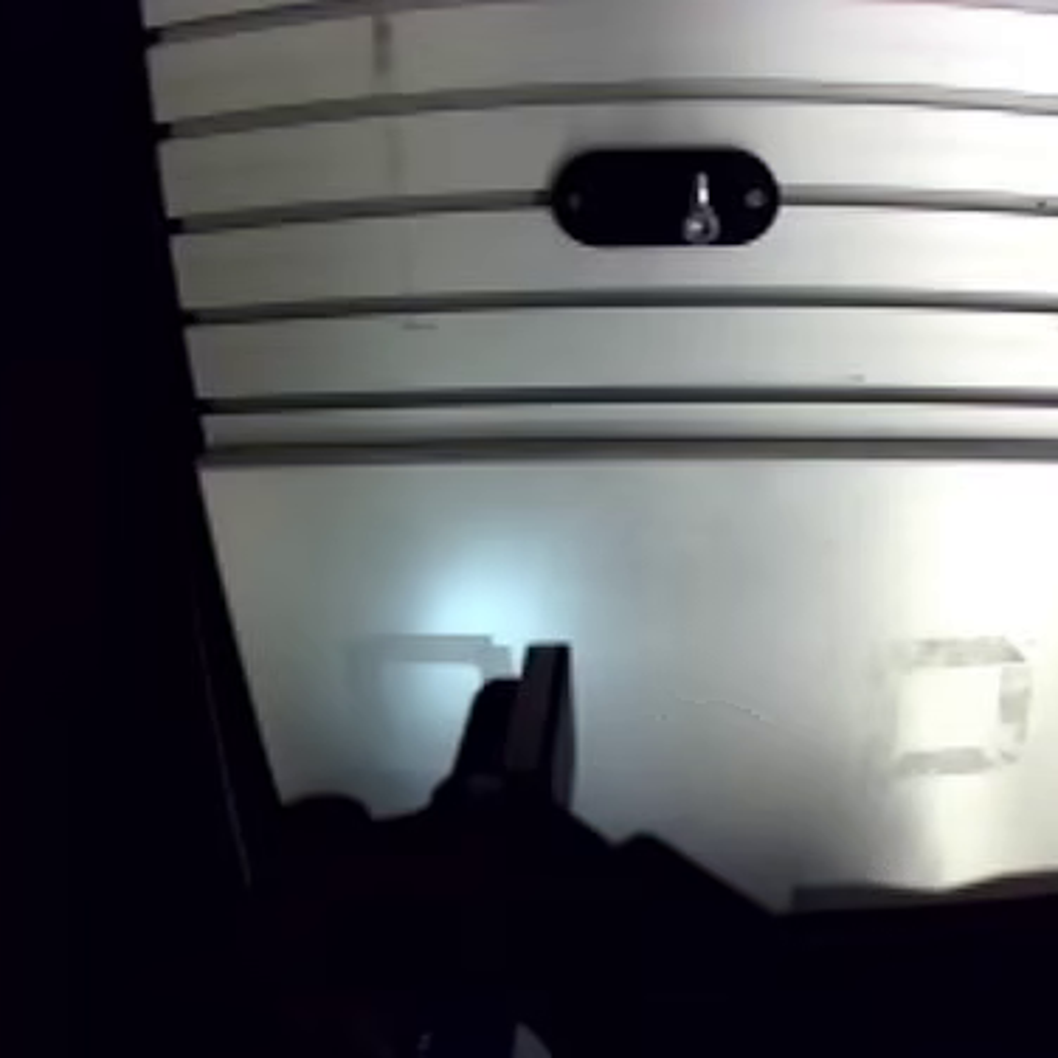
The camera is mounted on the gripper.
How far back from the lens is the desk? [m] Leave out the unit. 0.564
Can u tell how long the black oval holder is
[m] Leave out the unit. 0.107
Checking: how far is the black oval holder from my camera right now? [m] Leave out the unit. 0.475
